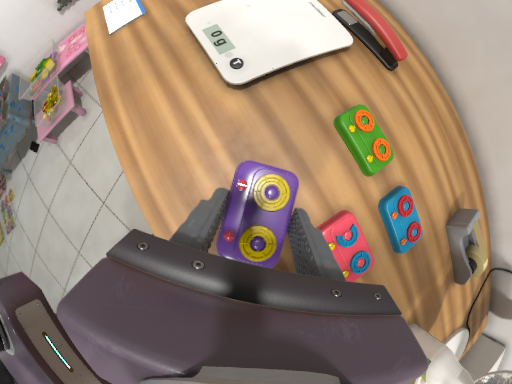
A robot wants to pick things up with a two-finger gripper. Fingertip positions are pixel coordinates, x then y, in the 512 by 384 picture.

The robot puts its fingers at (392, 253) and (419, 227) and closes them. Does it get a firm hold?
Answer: Yes

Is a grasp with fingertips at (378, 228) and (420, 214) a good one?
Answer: Yes

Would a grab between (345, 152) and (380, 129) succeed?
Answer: Yes

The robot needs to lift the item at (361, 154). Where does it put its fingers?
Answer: [[341, 154], [382, 126]]

